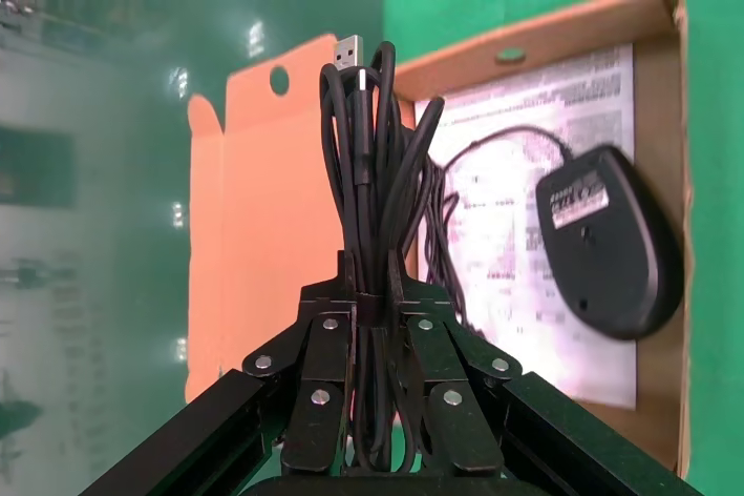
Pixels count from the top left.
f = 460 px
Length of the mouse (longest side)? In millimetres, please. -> 105
